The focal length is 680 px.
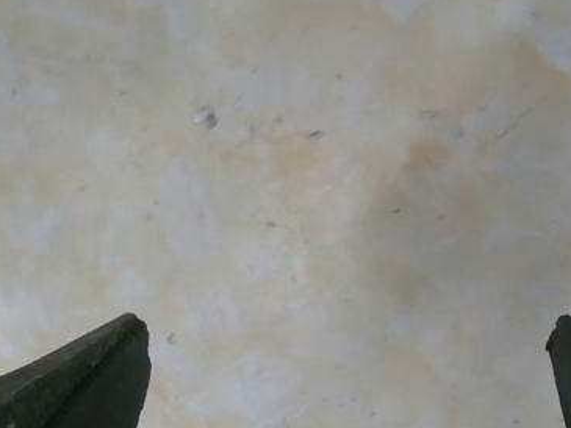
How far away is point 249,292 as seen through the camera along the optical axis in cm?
26.7

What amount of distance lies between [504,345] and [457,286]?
0.03 metres

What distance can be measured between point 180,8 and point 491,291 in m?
0.16

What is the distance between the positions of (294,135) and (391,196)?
4.3 centimetres

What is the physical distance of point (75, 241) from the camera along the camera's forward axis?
0.946 ft

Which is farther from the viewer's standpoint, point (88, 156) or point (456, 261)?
point (88, 156)

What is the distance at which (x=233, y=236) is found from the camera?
0.873 ft

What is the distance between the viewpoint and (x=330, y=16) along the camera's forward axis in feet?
0.80

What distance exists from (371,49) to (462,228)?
0.236 feet

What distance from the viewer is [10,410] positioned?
3.73 inches

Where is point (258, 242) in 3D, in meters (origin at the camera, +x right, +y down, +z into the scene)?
(-0.009, 0.011, 0.263)

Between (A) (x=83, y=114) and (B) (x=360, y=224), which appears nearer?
(B) (x=360, y=224)

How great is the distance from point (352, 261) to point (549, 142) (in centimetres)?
8.3

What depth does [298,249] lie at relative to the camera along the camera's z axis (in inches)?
10.17

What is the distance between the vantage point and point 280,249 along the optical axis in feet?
0.85

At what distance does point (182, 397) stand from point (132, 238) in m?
0.07

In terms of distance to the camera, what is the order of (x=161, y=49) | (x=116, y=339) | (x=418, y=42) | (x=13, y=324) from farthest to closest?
(x=13, y=324), (x=161, y=49), (x=418, y=42), (x=116, y=339)

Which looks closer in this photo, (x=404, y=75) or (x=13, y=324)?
(x=404, y=75)

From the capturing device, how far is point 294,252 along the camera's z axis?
0.26 m

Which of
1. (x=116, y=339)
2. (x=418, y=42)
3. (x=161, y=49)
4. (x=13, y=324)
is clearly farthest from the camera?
(x=13, y=324)

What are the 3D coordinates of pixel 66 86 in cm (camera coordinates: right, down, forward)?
(-8.5, -5.0, 28.1)

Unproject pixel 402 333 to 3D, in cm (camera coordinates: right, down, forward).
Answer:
(4.4, 4.5, 24.9)

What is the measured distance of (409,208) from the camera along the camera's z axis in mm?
243
